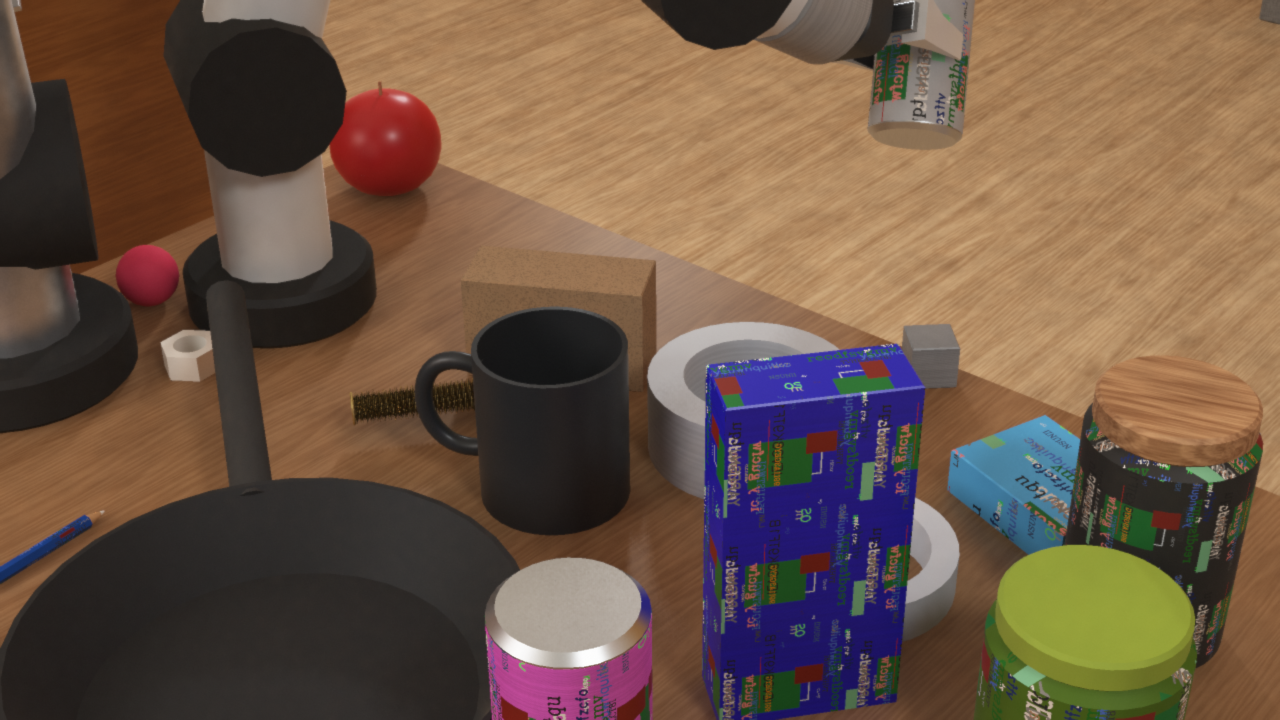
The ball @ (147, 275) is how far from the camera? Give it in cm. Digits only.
110.7

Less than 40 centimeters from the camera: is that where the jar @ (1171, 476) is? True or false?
False.

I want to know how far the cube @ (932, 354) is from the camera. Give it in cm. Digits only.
102.5

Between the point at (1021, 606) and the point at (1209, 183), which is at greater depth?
point at (1209, 183)

